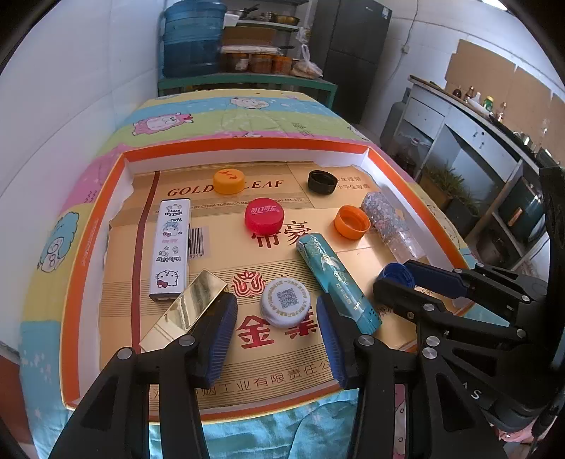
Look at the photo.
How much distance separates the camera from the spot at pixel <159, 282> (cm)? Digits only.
12
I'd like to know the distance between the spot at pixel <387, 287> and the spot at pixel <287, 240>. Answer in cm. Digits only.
8
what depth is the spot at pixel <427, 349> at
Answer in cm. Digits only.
6
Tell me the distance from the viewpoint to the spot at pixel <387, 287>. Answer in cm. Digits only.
13
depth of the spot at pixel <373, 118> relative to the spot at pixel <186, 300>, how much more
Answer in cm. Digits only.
177
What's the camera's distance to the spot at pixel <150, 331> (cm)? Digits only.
9
